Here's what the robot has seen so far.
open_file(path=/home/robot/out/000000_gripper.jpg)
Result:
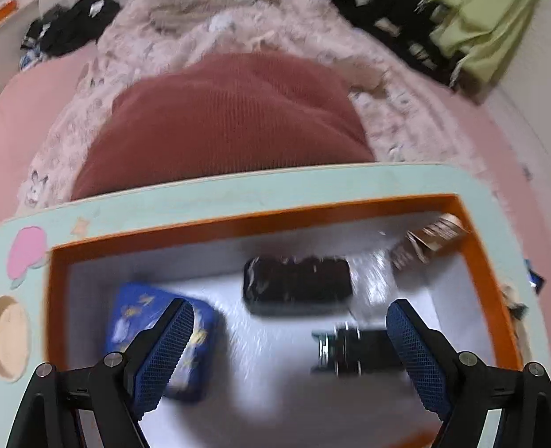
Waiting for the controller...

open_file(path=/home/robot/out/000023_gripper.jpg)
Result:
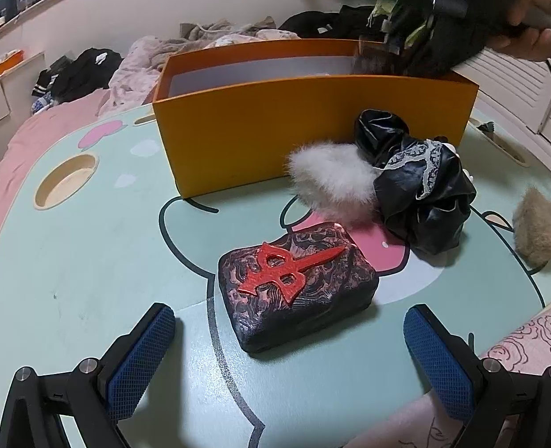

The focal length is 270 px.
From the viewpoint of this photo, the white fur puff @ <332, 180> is 14 cm away.
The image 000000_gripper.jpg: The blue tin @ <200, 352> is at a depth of 13 cm.
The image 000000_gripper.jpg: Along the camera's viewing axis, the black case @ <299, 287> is 15 cm out.
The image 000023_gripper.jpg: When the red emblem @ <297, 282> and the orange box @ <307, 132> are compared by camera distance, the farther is the orange box.
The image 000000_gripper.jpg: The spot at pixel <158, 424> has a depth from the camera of 12 cm.
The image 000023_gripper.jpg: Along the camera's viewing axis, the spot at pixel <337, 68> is 25 cm out.
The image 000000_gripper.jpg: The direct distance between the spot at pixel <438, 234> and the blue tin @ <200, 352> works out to 15 cm.
